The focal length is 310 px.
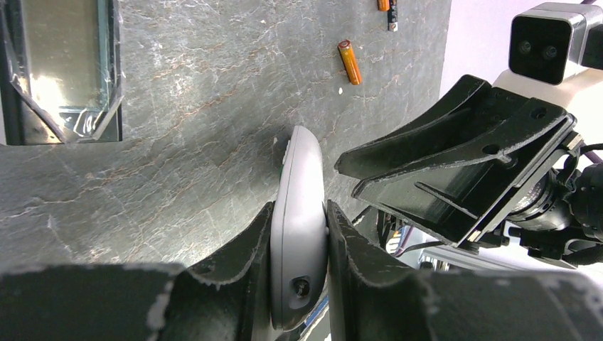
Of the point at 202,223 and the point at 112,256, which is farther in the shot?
the point at 202,223

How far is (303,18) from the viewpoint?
21.0 centimetres

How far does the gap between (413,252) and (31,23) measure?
751mm

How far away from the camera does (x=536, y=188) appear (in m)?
0.213

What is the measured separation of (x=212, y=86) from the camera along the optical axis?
0.157 meters

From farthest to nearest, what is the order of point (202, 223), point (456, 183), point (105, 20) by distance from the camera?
point (456, 183) > point (202, 223) > point (105, 20)

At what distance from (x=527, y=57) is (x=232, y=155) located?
0.208 m

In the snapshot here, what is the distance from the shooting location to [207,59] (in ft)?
0.496

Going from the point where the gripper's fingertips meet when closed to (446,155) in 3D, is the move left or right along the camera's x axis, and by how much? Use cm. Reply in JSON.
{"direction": "right", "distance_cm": 8.4}

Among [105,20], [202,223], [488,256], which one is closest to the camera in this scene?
[105,20]

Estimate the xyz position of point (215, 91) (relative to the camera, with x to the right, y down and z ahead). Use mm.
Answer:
(-47, -41, 159)

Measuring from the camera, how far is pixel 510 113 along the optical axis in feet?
0.646

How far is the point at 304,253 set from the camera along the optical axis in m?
0.103

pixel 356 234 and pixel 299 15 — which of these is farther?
pixel 299 15

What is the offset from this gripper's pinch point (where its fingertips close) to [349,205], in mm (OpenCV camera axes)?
(50, 19, 193)

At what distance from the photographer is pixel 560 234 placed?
0.264m

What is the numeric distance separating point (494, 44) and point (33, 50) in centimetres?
74.7

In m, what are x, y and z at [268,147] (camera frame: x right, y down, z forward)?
(-0.025, -0.015, 0.204)

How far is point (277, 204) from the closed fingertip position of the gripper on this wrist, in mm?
34

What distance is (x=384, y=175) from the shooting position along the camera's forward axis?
0.573 ft

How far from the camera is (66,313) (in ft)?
0.102

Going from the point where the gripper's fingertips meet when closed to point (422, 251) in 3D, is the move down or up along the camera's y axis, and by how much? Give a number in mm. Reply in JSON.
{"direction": "down", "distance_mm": 198}

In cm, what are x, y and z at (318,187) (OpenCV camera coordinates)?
(0.6, 0.7, 13.6)

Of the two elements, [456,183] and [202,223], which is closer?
[202,223]

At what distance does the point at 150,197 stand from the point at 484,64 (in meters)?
0.713

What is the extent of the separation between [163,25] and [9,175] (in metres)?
0.079

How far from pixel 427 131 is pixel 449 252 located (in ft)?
2.320
